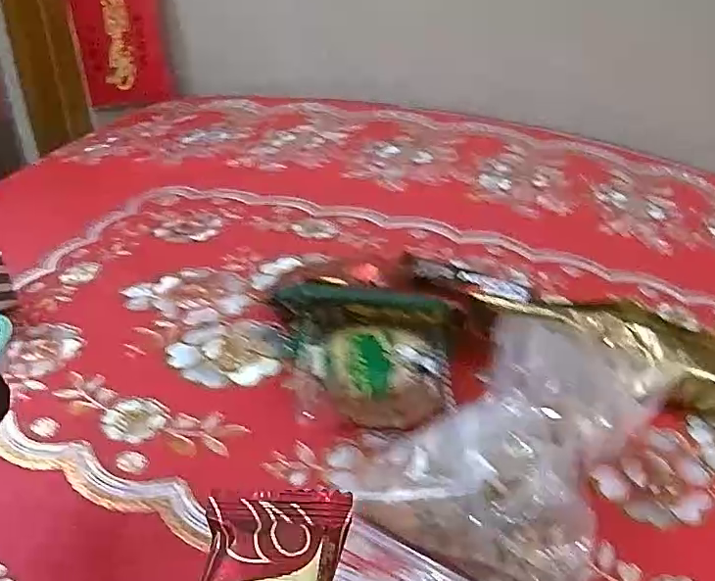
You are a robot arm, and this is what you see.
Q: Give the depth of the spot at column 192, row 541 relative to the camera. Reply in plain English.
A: The depth is 19.2 centimeters.
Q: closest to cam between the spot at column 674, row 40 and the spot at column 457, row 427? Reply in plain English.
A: The spot at column 457, row 427 is in front.
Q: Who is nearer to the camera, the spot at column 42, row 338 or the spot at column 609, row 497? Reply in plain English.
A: The closer one is the spot at column 609, row 497.
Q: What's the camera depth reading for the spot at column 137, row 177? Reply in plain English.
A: Depth: 50.3 centimeters.
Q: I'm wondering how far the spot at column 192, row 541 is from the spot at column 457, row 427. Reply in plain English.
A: Best guess: 10.1 centimeters.
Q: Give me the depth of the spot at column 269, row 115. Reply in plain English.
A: Looks like 65.5 centimeters.
